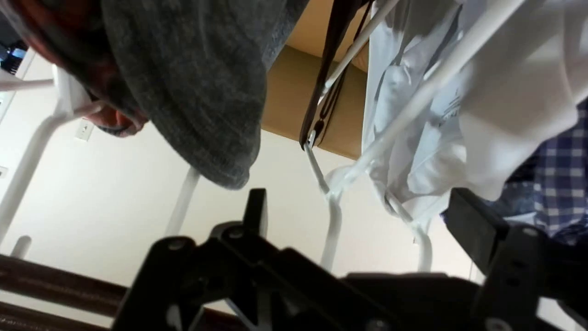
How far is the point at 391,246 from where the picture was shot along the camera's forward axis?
2051mm

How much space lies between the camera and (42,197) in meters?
1.77

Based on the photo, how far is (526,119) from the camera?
0.15 meters

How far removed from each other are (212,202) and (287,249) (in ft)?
6.06

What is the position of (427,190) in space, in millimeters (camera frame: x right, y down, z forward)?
(91, 16, 233)

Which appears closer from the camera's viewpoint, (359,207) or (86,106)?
(86,106)

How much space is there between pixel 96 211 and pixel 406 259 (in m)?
1.78

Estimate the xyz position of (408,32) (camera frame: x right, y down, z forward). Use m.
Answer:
(0.089, -0.106, 0.267)

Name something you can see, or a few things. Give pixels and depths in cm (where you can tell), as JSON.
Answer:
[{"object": "white hanger", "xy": [333, 216]}, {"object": "brown dress", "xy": [333, 46]}, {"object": "dark grey shirt", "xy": [197, 82], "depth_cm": 15.9}]

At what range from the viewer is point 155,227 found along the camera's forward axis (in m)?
1.82

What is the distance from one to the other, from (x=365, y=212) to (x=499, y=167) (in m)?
1.93

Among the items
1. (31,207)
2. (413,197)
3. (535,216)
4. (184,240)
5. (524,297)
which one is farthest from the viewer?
(31,207)

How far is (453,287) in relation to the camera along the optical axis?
0.301 ft

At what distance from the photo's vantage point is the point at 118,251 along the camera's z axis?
69.57 inches

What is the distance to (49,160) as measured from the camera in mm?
1806

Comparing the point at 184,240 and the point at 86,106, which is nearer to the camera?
the point at 184,240

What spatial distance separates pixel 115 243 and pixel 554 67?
199.5cm

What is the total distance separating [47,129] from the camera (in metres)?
0.18
